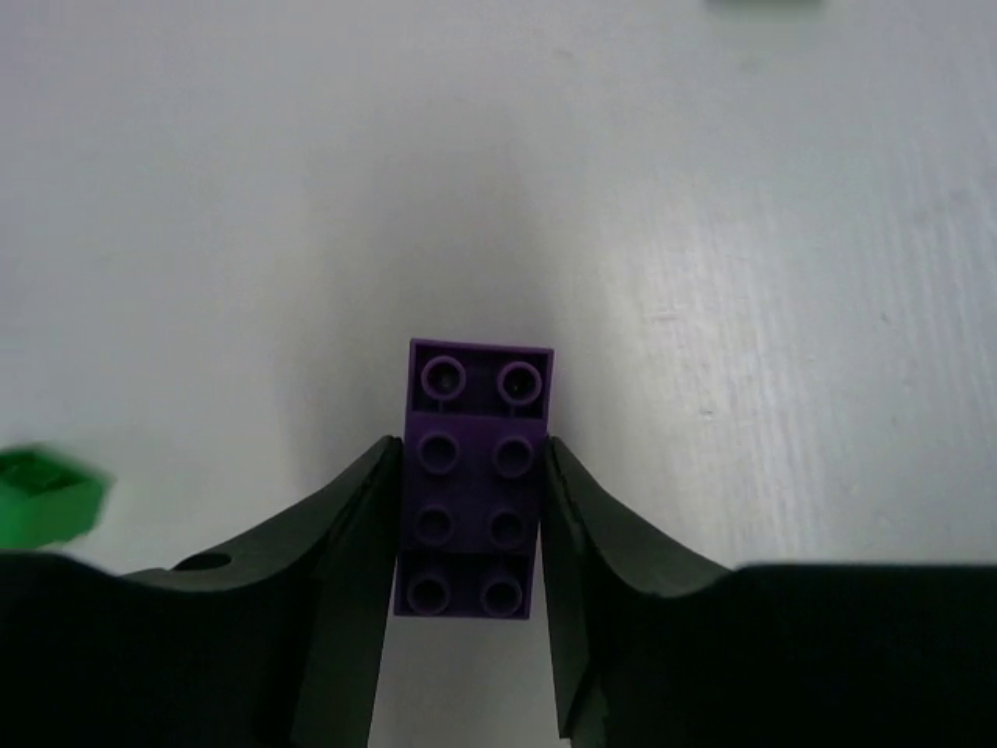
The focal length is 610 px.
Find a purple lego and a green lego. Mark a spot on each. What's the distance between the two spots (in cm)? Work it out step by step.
Purple lego: pixel (479, 398), depth ~ 13.6 cm
Green lego: pixel (50, 494), depth ~ 18.4 cm
Gap in the image plane ~ 13.6 cm
Depth gap = 18.4 - 13.6 = 4.8 cm
Straight-line distance = sqrt(gap in the image plane**2 + depth gap**2) = sqrt(13.6**2 + 4.8**2) = 14.4 cm
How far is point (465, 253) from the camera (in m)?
0.188
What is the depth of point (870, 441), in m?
0.172
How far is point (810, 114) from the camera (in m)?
0.171
